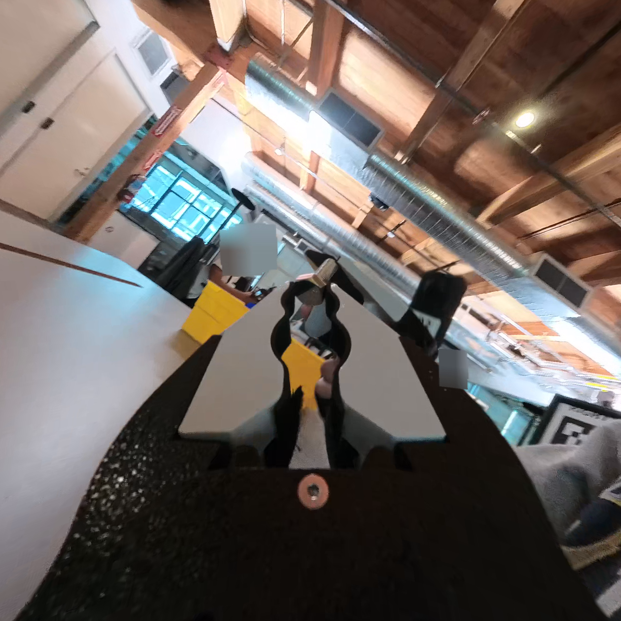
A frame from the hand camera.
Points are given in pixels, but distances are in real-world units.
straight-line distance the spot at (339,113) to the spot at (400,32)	78 cm
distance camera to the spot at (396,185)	272 cm
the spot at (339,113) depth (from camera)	252 cm
